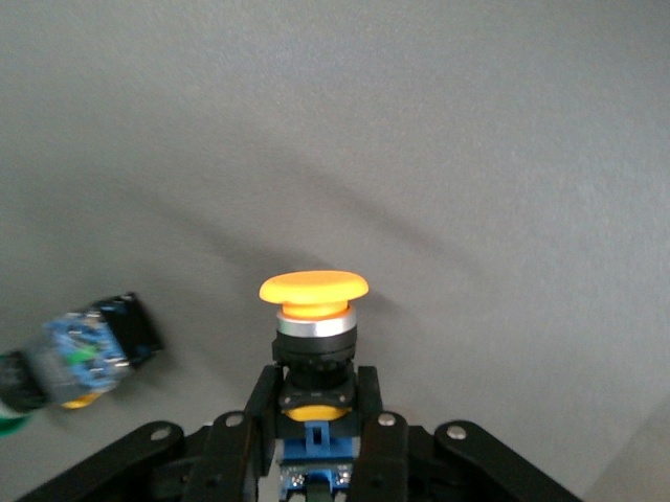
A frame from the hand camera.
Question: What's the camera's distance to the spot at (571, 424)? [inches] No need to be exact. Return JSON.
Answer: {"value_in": 8}

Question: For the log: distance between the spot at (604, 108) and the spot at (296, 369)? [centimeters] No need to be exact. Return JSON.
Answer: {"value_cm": 17}

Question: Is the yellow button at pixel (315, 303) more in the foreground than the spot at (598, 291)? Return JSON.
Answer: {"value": true}

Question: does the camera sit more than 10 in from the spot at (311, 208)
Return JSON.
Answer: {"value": false}

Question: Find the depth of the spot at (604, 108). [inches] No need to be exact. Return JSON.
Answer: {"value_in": 7}

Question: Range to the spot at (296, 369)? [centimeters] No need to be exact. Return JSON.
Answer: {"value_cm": 14}

